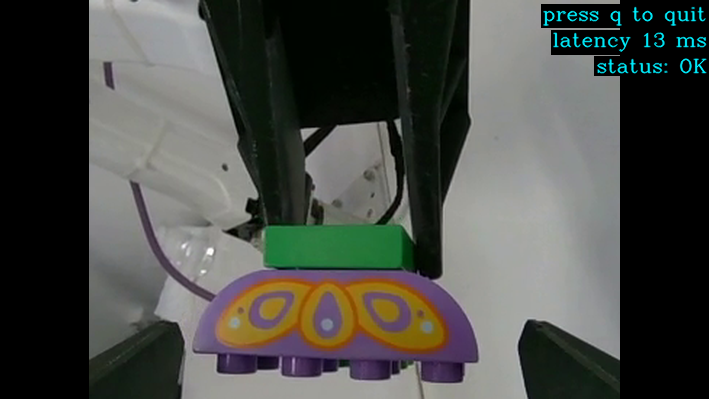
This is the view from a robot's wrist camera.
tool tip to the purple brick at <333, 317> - 28 millimeters
